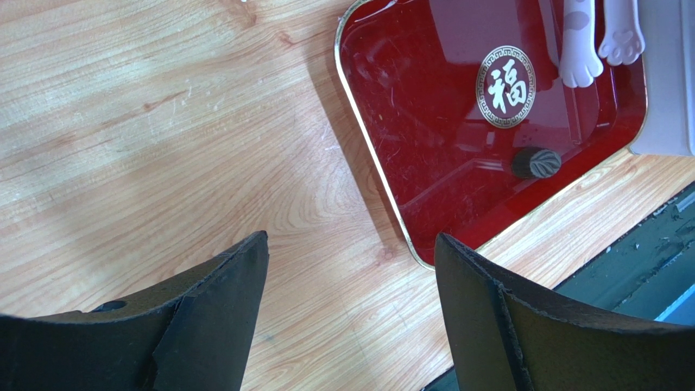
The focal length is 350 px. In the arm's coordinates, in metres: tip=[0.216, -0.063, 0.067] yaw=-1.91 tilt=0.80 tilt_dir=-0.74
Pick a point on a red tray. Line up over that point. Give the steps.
Red tray: pixel (414, 44)
Going straight down, the gripper lands at: (311, 216)
Gap right in the picture: about 0.063 m
Gap up in the picture: about 0.102 m
Picture right, in the arm's axes = (cos(yaw), sin(yaw)) = (cos(-1.91), sin(-1.91)) = (-0.333, -0.943)
Picture up, in the arm's axes = (-sin(yaw), cos(yaw)) = (0.943, -0.333)
Move = gap right * picture right + gap up * picture up = 0.063 * (-0.333, -0.943) + 0.102 * (0.943, -0.333) = (0.075, -0.093) m
New position = tip + move = (0.216, -0.063) + (0.075, -0.093) = (0.291, -0.156) m
Distance to move = sqrt(0.075^2 + (-0.093)^2) = 0.119 m
Lined up before moving (within 0.02 m)? 0.119 >= 0.02, so no
